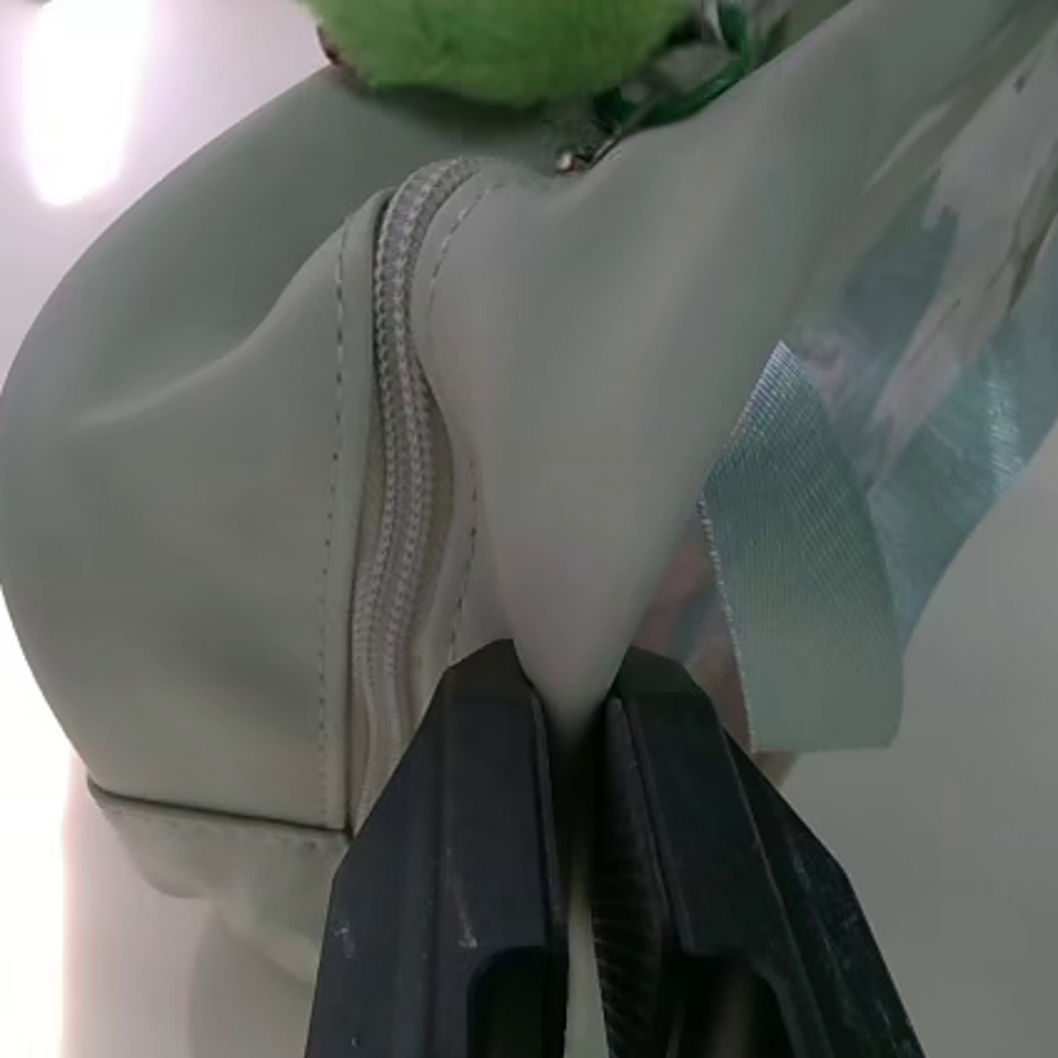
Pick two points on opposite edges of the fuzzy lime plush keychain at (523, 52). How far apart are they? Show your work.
Real size ~ 4.5 cm
Opposite edges: (333, 52), (657, 52)
Size in pixels = 657 - 333 = 324 px
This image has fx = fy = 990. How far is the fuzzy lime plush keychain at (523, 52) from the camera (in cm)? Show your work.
Distance = focal length * real size / size in pixels = 990 * 4.5 / 324 = 13.8 cm
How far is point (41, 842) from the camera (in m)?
0.221
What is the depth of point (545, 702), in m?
0.085
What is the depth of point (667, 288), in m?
0.083
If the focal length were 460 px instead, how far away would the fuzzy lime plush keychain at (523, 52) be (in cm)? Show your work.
Distance = focal length * real size / size in pixels = 460 * 4.5 / 324 = 6.4 cm
